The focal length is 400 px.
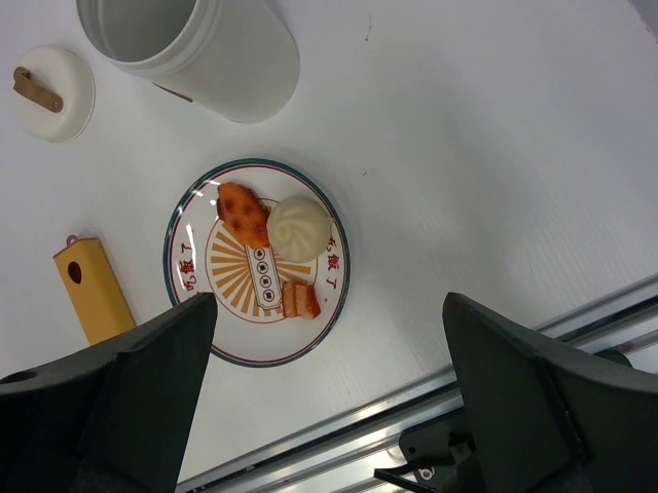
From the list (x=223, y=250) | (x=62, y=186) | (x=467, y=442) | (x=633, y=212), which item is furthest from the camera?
(x=62, y=186)

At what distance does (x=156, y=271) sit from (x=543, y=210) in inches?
15.31

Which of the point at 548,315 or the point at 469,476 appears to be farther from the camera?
the point at 548,315

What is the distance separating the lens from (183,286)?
417mm

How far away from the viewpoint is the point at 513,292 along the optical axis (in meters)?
0.336

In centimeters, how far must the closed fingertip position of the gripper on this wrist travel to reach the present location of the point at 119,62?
22.5

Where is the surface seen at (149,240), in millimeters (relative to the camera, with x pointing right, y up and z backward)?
(-204, 11, -445)

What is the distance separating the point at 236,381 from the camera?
0.420 m

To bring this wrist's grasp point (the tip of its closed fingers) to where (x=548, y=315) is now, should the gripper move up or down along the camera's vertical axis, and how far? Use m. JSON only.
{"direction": "down", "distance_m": 0.034}

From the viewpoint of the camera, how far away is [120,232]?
0.456 m

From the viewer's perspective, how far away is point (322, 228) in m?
0.346

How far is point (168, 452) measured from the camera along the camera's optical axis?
0.107 metres

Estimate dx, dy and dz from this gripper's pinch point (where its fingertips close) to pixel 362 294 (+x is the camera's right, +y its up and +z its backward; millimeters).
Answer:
(29, -21, -225)

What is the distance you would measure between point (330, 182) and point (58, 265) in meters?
0.330

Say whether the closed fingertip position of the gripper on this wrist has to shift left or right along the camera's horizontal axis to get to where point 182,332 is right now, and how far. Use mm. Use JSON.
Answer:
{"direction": "left", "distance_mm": 42}

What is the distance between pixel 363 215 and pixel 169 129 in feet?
0.767

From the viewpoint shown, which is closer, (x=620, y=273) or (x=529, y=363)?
(x=529, y=363)

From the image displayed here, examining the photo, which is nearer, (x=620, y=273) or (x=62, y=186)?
(x=620, y=273)

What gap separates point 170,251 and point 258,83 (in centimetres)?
19.2

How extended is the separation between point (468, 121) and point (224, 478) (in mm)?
438

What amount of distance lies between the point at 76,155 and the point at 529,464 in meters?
0.541

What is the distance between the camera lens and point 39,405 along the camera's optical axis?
6.0cm

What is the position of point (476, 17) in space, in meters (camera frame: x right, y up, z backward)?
(0.120, 0.196, -0.334)

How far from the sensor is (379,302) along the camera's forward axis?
37.0 centimetres

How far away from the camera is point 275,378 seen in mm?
406

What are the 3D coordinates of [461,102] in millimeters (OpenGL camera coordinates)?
(109, 127, -341)

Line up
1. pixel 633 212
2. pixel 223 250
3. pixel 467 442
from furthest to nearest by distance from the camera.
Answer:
1. pixel 223 250
2. pixel 467 442
3. pixel 633 212
